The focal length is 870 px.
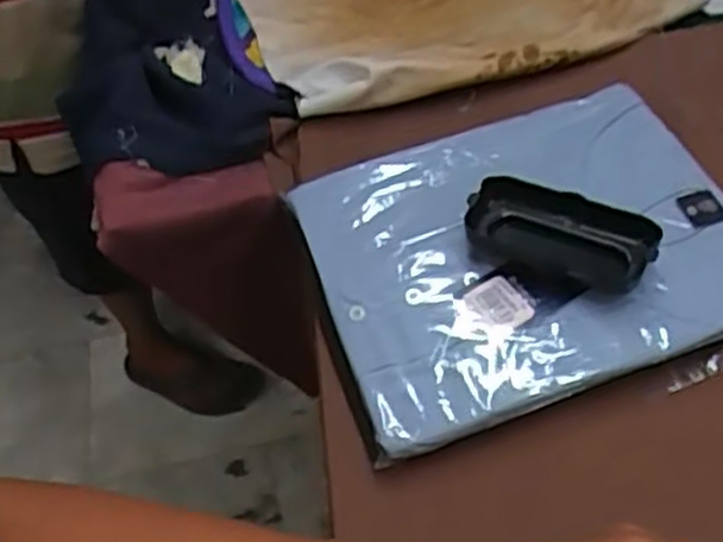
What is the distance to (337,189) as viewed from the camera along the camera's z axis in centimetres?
60.3

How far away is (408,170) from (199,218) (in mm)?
184

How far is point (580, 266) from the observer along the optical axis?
0.522m

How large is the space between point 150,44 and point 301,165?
0.226 m

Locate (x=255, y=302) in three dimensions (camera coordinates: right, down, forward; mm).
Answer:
(-93, 28, 760)

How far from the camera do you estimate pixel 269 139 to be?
0.703 meters

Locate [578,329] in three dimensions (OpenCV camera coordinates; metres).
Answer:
(0.127, 0.035, 0.507)

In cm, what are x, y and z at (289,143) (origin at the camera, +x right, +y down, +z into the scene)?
(-5.8, -10.4, 70.3)

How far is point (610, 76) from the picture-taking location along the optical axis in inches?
26.92

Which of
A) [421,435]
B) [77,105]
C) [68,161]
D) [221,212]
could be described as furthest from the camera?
[68,161]

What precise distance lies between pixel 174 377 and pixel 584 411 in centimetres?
128.4

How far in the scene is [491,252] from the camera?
1.773 feet

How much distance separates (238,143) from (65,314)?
52.32 inches

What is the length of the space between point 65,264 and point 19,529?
1.106 metres

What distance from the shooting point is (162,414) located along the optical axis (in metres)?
1.678

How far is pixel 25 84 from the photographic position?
117.2 centimetres

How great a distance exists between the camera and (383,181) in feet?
1.977

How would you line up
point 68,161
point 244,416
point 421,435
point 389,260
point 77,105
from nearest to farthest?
1. point 421,435
2. point 389,260
3. point 77,105
4. point 68,161
5. point 244,416

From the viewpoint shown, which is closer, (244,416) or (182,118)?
(182,118)

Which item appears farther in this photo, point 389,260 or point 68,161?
point 68,161

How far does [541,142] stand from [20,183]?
903 millimetres

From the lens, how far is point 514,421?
497 mm

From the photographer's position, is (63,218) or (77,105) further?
(63,218)
